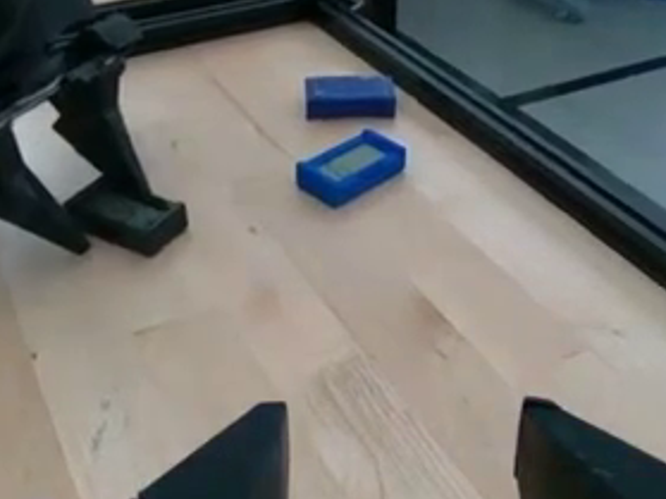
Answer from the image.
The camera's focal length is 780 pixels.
Looking at pixel <593, 483> and pixel <225, 194>, the one further back is pixel <225, 194>.
In camera coordinates, pixel <70, 65> has a depth of 43.4 centimeters.
The distance separating pixel <593, 483> and pixel <294, 402> is roughly 26.2 centimeters.
For pixel <660, 146> versus pixel <294, 402>, closer to the camera is pixel <294, 402>.
Pixel <574, 380> lies at roughly 34.4 centimeters from the camera.
The z-distance from the camera to pixel <287, 378> is 34.4 centimeters.
